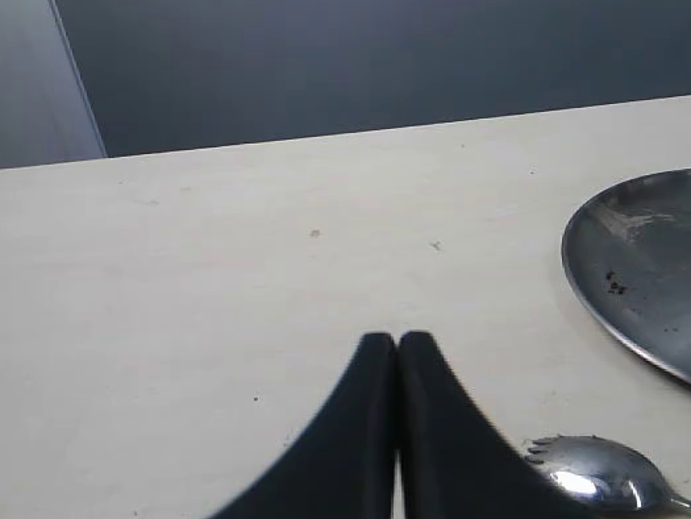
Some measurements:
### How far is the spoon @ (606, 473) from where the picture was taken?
30.1 cm

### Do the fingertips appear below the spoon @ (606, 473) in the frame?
no

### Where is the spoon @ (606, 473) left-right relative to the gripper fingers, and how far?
right 9.9 cm

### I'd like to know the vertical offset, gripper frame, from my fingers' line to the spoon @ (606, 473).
down 14.8 cm

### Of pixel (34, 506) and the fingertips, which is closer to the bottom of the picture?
pixel (34, 506)

